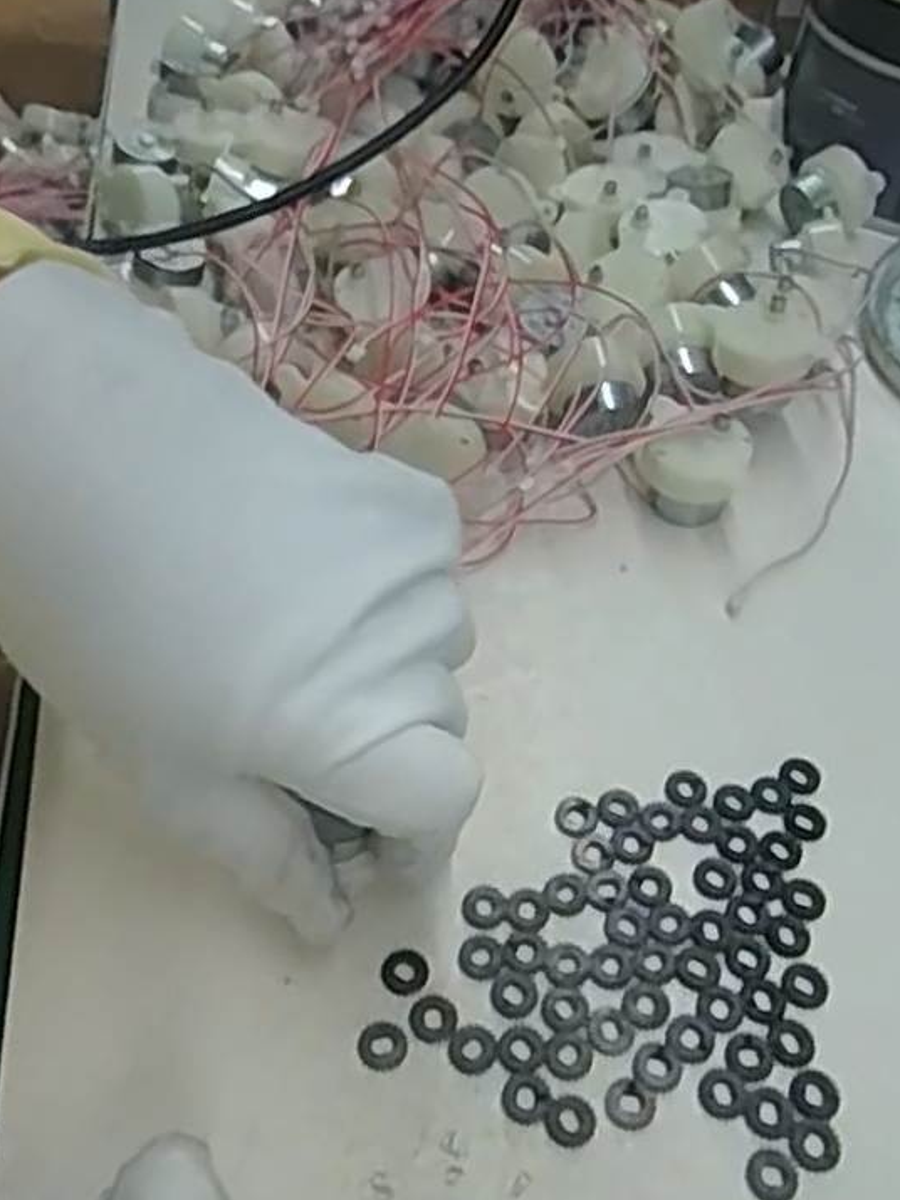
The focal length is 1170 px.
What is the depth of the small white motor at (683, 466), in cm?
35.8
